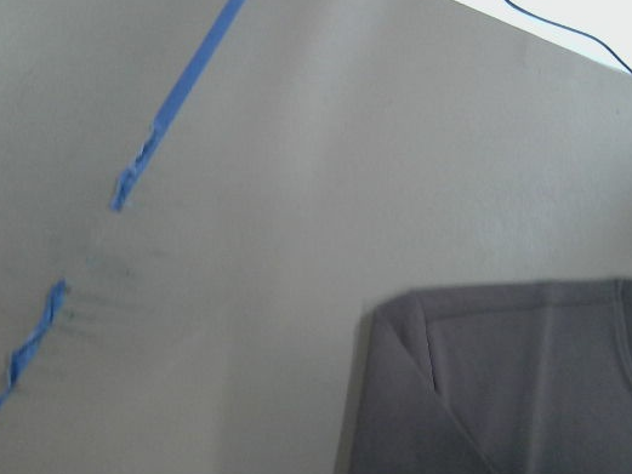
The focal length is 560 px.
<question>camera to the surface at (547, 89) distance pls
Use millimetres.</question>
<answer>approximately 405mm</answer>
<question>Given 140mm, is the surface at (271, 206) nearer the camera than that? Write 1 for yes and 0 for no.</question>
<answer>0</answer>
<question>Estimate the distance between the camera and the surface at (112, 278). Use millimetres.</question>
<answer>approximately 294mm</answer>
